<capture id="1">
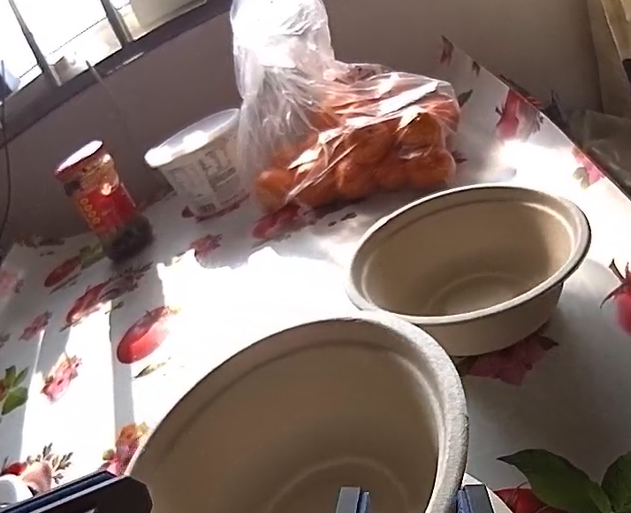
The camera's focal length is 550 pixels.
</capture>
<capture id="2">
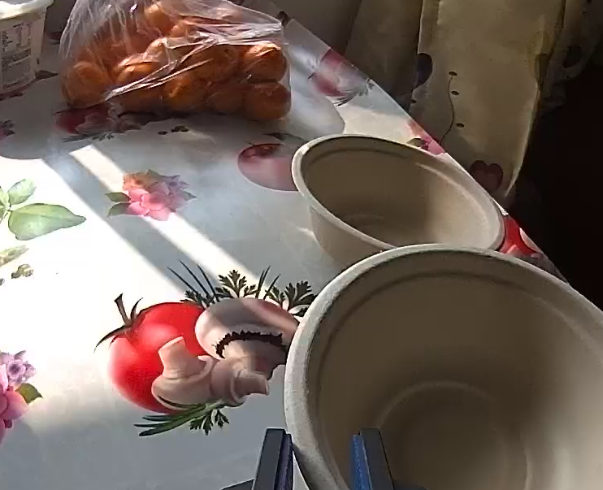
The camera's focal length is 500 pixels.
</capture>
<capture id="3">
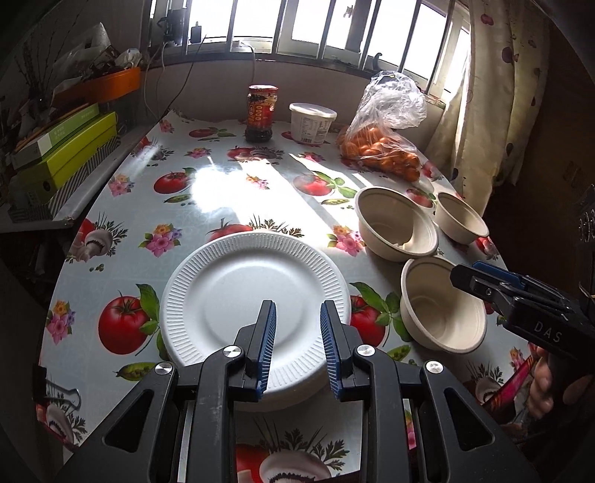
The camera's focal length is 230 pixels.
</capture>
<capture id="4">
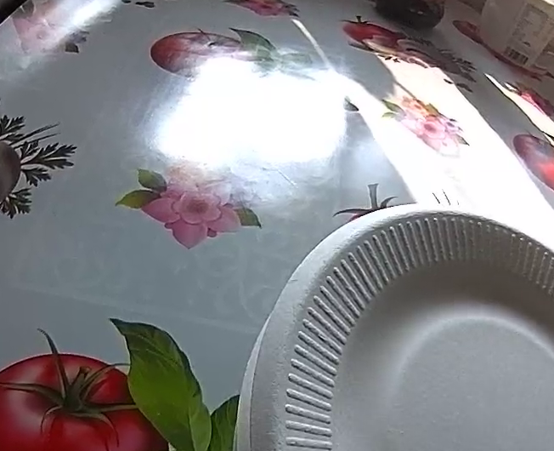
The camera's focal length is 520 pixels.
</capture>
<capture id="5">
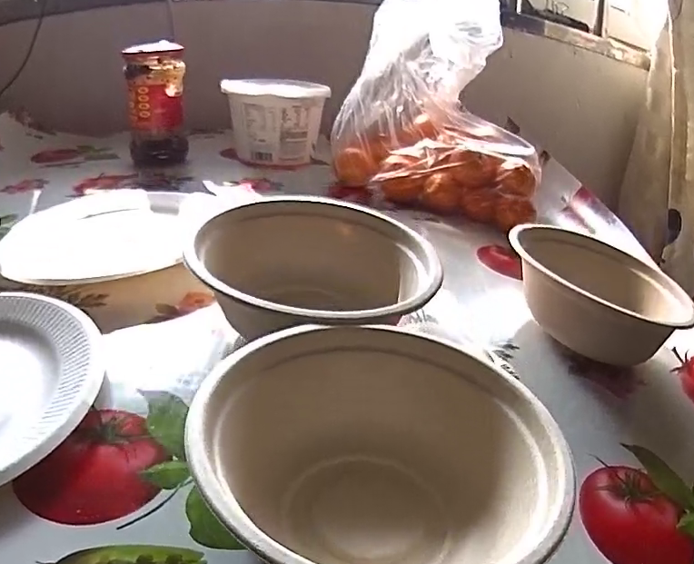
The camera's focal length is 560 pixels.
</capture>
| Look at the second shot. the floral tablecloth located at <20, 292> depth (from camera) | 9.5 in. |
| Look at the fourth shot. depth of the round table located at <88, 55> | 11.6 in. |
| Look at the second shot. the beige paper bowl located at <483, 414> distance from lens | 7.2 in. |
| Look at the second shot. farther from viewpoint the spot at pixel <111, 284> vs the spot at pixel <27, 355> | The spot at pixel <111, 284>. |
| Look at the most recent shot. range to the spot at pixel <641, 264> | 14.3 in. |
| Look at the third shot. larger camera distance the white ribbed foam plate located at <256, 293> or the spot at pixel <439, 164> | The spot at pixel <439, 164>. |
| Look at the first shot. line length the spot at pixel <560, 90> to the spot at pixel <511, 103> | 11.6 in. |
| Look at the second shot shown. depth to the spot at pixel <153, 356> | 9.1 in. |
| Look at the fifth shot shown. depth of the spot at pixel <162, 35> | 28.6 in. |
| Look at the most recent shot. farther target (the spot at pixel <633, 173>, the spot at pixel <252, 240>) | The spot at pixel <633, 173>. |
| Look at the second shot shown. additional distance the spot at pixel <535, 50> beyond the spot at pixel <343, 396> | 13.1 in. |
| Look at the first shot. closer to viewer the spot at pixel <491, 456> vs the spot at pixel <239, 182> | The spot at pixel <491, 456>. |
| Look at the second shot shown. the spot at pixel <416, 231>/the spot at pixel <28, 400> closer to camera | The spot at pixel <28, 400>. |
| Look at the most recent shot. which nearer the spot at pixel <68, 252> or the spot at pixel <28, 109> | The spot at pixel <68, 252>. |
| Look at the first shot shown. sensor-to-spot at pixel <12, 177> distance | 32.0 in. |
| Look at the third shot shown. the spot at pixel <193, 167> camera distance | 14.9 in. |
